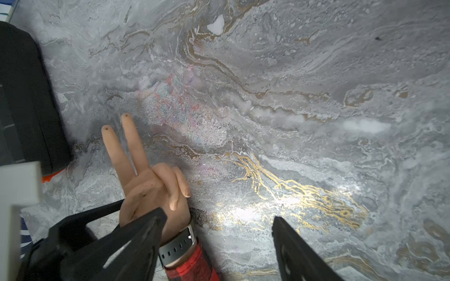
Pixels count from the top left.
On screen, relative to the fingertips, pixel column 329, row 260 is lower.
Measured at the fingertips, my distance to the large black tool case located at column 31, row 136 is 403 mm.
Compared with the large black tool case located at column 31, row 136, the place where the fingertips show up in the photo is lower.
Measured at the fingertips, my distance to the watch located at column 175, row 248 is 138 mm.
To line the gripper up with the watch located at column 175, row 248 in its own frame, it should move 54 mm to the left and 115 mm down.
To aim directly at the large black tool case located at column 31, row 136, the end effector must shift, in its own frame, down.
